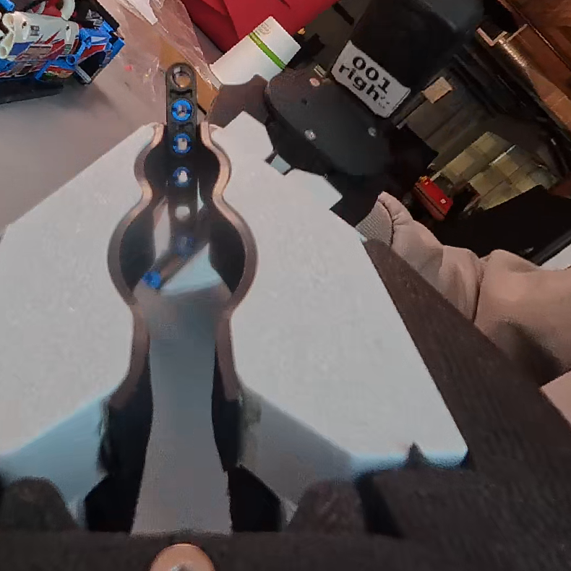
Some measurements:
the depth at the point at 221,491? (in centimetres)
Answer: Roughly 25.9 centimetres
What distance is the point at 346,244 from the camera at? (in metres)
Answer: Roughly 0.098 metres
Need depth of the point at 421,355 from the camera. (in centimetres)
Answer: Roughly 8.3 centimetres
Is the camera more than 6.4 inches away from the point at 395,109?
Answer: Yep
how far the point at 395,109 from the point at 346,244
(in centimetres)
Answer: Roughly 22.7 centimetres
